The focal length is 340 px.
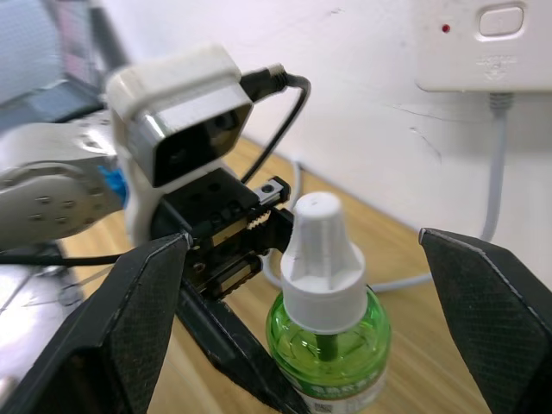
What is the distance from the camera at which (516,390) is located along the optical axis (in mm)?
65

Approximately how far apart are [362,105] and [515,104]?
13.6 cm

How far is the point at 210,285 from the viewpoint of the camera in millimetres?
166

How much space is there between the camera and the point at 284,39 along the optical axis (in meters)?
0.356

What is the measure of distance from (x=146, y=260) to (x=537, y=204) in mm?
270

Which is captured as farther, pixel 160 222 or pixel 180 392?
pixel 180 392

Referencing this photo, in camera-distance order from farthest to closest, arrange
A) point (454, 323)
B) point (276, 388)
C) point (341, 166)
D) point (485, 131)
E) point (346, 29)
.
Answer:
point (341, 166)
point (346, 29)
point (485, 131)
point (276, 388)
point (454, 323)

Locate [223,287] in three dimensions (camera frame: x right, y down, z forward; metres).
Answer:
(-0.027, 0.040, 0.170)

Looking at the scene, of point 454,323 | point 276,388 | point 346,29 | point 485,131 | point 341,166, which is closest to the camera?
point 454,323

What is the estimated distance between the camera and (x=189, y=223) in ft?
0.495

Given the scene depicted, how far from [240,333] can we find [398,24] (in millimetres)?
246

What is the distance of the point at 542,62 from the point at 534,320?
0.579ft

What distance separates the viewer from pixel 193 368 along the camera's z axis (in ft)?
0.915

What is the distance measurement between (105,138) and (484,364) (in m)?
0.205

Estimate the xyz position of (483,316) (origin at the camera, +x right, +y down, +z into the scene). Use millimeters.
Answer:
(46, 24, 74)

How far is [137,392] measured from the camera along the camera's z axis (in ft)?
0.219

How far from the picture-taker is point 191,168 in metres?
0.153

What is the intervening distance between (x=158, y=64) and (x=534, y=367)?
12.7 centimetres

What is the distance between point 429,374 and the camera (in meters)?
0.240

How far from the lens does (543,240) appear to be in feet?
0.815

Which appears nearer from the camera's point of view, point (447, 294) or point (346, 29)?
point (447, 294)

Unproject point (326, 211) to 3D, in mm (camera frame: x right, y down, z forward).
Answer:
(13, 1, 87)

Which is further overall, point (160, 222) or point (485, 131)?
point (485, 131)
